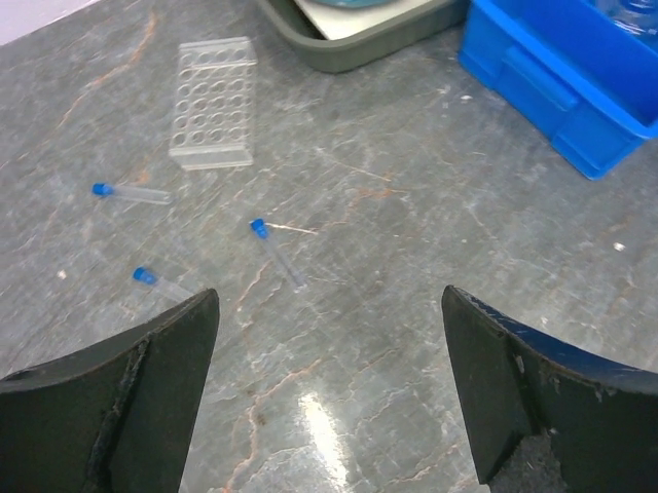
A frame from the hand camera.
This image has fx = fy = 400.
Someone directly in front of the camera, looking back at it, wants to face the blue divided bin seen at [574, 86]. Should they turn right or left? left
If the camera panned right, would the blue cap seen at [142, 274]'s distance from the centre of the view grow? yes
